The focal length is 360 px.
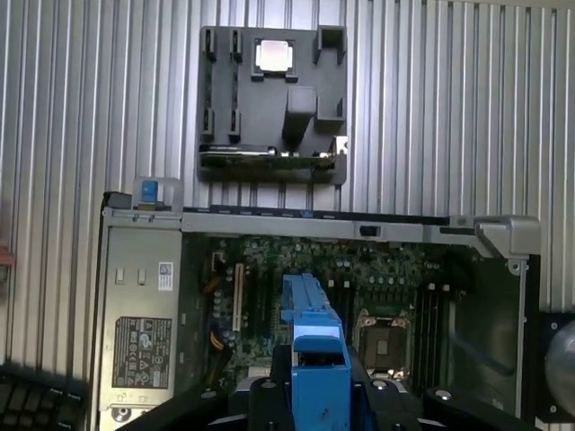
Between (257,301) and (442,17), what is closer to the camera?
(257,301)

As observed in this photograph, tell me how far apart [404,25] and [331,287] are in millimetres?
392

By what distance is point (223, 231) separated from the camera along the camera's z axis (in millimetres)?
319

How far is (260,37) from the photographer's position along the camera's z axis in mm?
485

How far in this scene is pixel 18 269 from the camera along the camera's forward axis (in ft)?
1.567

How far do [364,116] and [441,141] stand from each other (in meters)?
0.118

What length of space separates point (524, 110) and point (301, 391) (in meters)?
0.577

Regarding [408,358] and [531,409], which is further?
[408,358]

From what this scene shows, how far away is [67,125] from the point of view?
0.480 meters

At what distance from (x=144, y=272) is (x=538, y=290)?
1.217 feet

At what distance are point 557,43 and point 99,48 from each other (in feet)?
2.188

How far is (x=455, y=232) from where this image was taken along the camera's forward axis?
350 millimetres

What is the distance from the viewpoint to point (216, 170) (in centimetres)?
48.7

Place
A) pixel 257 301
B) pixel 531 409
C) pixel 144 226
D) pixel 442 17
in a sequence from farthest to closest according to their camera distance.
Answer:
pixel 442 17 > pixel 257 301 > pixel 531 409 > pixel 144 226

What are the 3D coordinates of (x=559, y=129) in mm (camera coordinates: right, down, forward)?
(405, -134, 519)

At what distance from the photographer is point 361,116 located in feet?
1.642

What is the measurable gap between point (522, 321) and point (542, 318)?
0.744 feet

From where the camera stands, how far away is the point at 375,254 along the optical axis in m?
0.480

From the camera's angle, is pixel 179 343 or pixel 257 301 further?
pixel 257 301

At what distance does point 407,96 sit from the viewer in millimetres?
506

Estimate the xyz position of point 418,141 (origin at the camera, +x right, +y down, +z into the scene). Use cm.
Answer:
(18.8, -11.2, 50.6)

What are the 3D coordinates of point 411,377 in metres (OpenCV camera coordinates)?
(0.169, 0.216, 0.479)

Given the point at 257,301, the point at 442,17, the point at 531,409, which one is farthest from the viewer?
the point at 442,17
